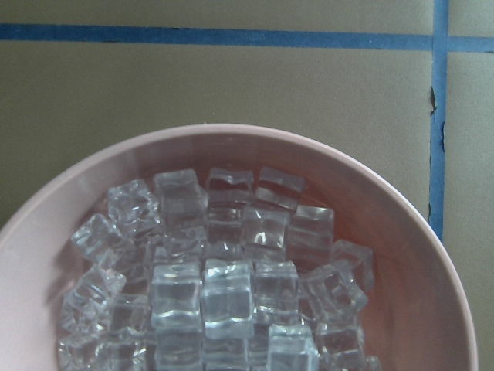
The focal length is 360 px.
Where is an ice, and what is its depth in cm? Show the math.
Pixel: (276, 278)
Edges: (277, 263), (277, 324)
Size in the image = 324 - 263 = 61 px
Real size ~ 3.0 cm
Depth = focal length * real size / size in the image = 360 * 3.0 / 61 = 17.7 cm
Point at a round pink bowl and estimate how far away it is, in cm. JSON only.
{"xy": [415, 317], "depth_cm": 16.9}
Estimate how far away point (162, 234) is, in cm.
17.6
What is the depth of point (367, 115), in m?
0.235
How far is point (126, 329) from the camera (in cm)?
17.9
